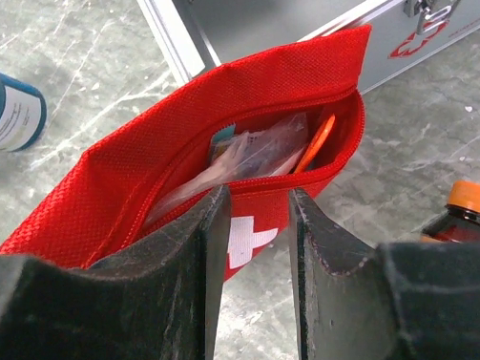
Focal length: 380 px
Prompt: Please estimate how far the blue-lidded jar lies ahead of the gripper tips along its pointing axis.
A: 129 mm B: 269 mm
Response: A

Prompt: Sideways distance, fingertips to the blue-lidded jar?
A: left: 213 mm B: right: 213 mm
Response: A

